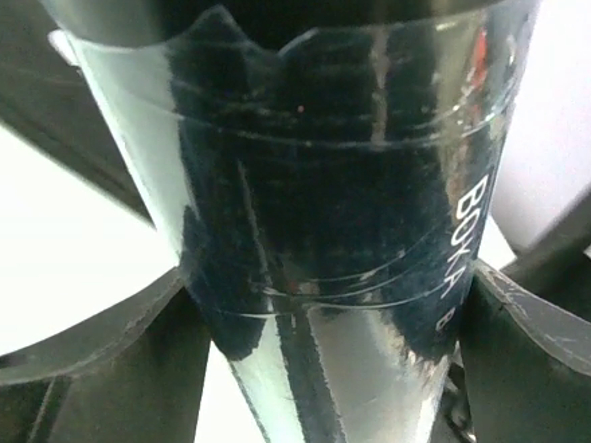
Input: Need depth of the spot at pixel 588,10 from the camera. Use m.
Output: Roughly 0.661m.
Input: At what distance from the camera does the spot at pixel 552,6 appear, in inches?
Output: The depth is 27.0in.
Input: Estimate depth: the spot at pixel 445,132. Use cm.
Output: I'd say 6.4cm.
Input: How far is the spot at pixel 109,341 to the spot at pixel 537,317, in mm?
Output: It's about 75mm.
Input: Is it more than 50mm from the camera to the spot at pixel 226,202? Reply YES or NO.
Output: YES
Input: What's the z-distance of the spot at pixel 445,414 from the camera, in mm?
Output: Close to 569mm.
